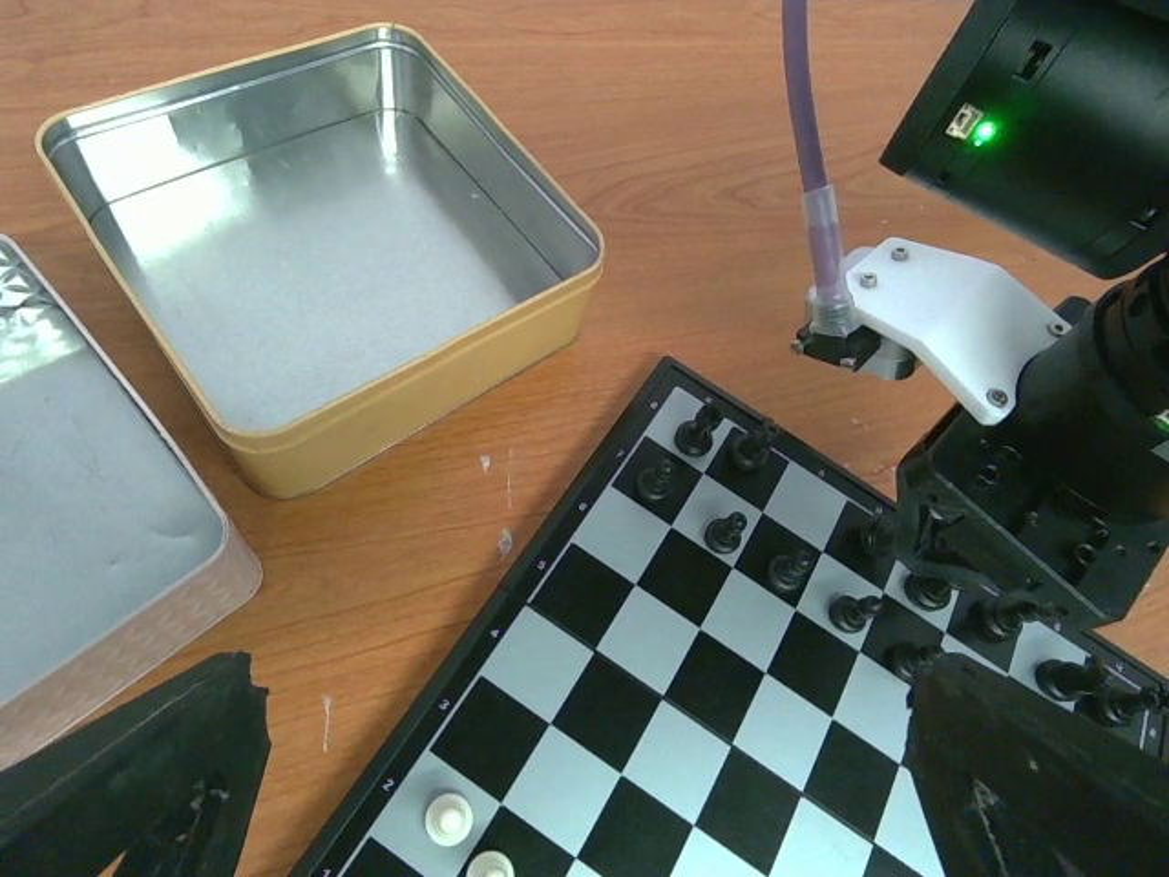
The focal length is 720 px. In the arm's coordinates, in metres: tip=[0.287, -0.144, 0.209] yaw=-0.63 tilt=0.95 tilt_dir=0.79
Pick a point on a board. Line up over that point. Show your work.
Board: at (643, 713)
Where the gripper would land: (483, 781)
Offset right in the image ≈ 0.059 m
Offset up in the image ≈ 0.024 m
Image right, in the arm's axes = (cos(yaw), sin(yaw)) = (cos(-0.63), sin(-0.63)) = (0.808, -0.589)
Image up, in the arm's axes = (-sin(yaw), cos(yaw)) = (0.589, 0.808)
Move = offset right · image right + offset up · image up = 0.059 · (0.808, -0.589) + 0.024 · (0.589, 0.808) = (0.062, -0.015) m
Goal = tip + move = (0.287, -0.144) + (0.062, -0.015) = (0.349, -0.159) m
Distance to move = √(0.062² + (-0.015)²) = 0.064 m
Lined up before the move (within 0.02 m)? 0.064 ≥ 0.02, so no
